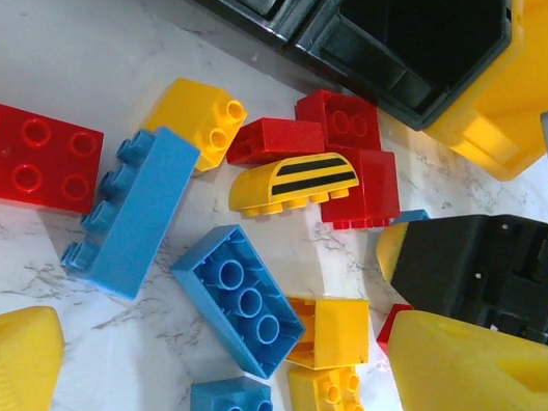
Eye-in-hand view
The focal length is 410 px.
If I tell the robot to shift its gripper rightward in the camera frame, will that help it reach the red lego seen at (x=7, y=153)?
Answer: no
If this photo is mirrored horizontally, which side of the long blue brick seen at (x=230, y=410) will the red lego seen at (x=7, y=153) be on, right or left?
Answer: right
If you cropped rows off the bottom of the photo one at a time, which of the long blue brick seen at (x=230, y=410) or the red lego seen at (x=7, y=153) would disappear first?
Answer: the long blue brick
